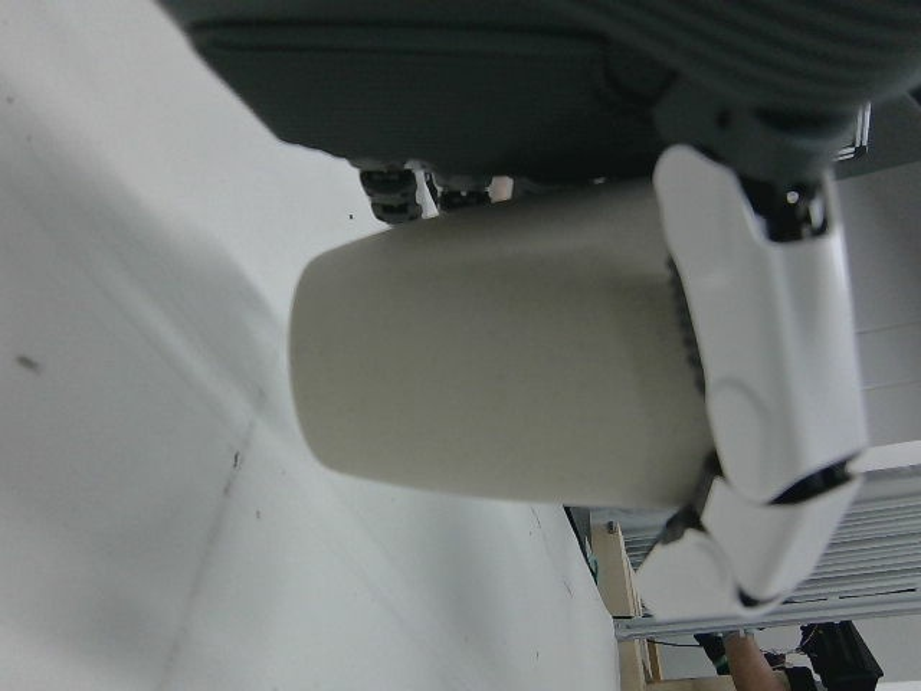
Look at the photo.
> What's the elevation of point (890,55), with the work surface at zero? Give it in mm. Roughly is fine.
193
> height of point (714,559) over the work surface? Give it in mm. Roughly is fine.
172
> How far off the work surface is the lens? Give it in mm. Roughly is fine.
169
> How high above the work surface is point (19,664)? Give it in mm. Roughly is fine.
0
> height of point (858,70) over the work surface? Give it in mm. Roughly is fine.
191
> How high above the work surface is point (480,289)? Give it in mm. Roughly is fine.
144
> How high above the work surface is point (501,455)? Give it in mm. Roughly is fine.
141
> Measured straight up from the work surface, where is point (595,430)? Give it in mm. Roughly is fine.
159
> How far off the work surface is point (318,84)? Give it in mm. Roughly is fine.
138
